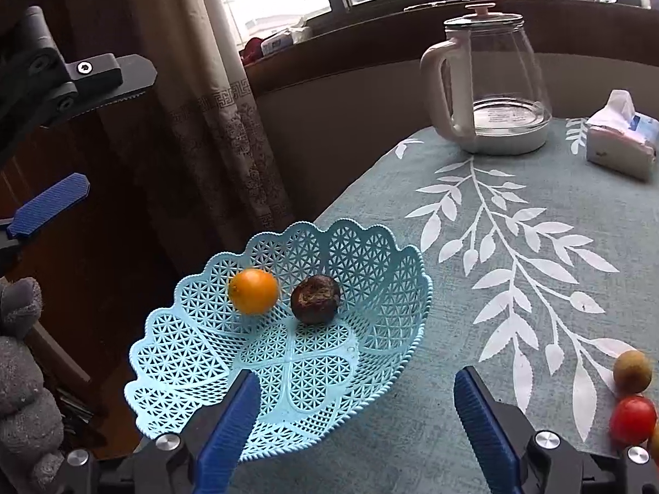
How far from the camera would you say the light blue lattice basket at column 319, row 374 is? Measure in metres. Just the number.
0.228
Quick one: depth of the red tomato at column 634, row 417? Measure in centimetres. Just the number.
12.7
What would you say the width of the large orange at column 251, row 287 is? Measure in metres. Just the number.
0.040
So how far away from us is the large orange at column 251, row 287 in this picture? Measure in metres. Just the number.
0.249
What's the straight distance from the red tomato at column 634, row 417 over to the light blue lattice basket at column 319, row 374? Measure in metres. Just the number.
0.203
